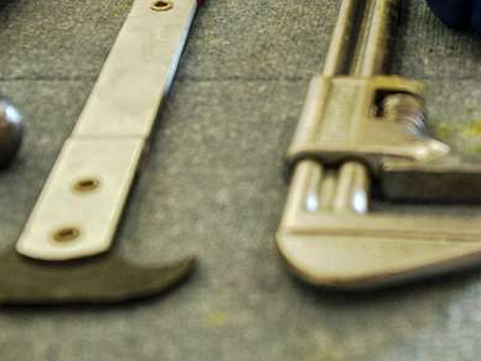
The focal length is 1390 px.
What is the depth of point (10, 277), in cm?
47.8
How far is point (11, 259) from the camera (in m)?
0.486
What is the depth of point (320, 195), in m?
0.502
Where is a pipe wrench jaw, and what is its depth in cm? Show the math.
Pixel: (385, 165)
Edge pixels: (310, 88), (444, 272)
Span in the image = sqrt((444 - 310)^2 + (272 - 88)^2) = 228 px
Real span ≈ 8.3 cm
Distance = focal length * real span / span in the image = 1390 * 8.3 / 228 = 50.6 cm
